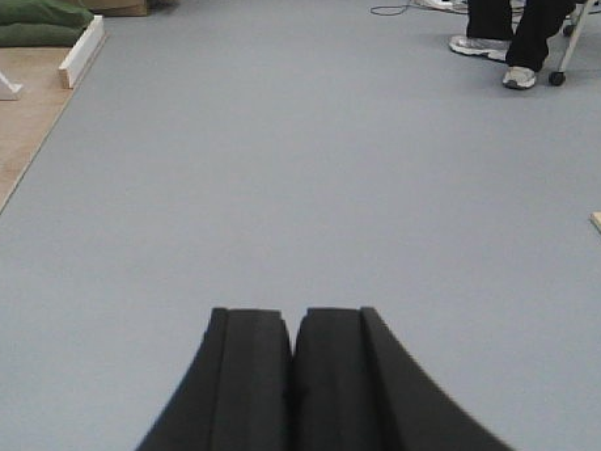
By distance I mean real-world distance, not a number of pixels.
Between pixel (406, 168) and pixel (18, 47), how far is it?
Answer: 1.81 m
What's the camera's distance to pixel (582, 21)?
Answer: 2.50 m
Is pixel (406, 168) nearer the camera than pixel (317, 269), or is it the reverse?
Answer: pixel (317, 269)
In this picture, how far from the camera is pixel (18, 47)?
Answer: 2.75 m
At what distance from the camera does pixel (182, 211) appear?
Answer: 1.78 m
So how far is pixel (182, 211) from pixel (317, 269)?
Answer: 0.44 m
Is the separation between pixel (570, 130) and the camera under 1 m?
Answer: no
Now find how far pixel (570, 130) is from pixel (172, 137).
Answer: 1.37 m
